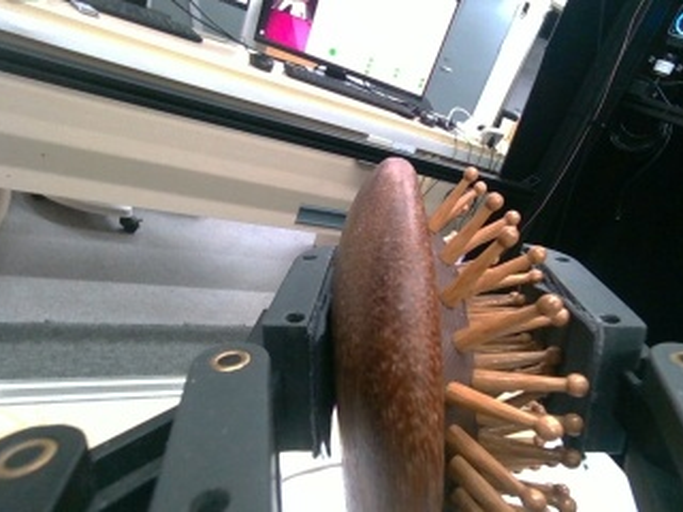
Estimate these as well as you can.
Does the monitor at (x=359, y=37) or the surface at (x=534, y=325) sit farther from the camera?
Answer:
The monitor at (x=359, y=37).
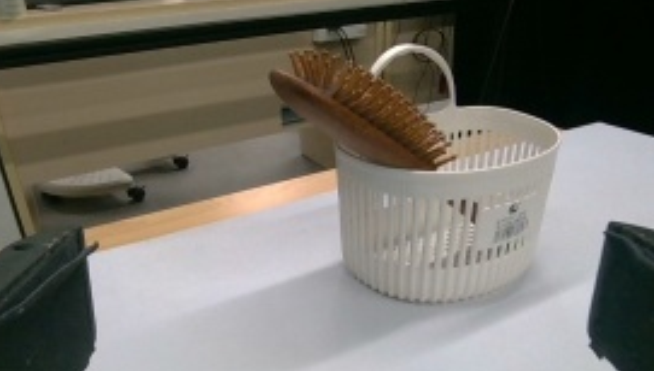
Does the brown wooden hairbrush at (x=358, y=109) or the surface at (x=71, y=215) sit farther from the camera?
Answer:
The surface at (x=71, y=215).
